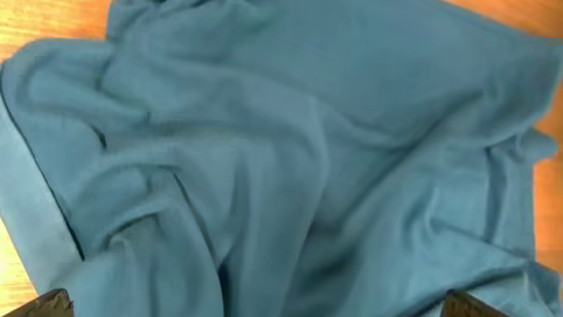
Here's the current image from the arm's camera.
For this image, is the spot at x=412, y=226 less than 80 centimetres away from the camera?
Yep.
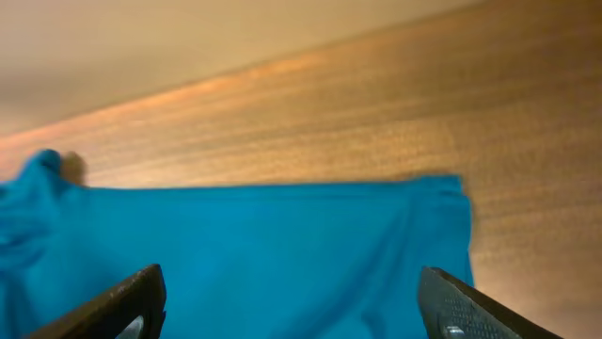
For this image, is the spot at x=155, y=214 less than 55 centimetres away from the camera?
Yep.
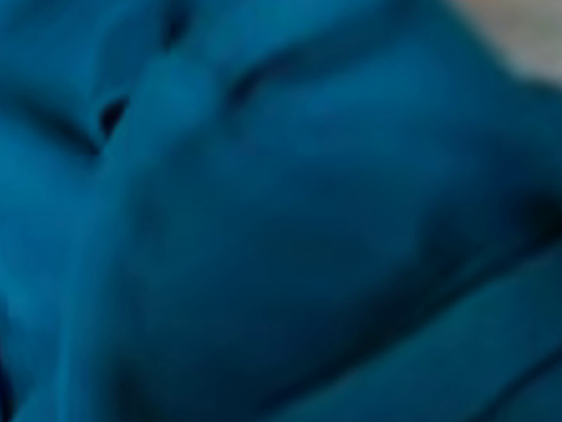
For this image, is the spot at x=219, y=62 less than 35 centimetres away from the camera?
Yep.
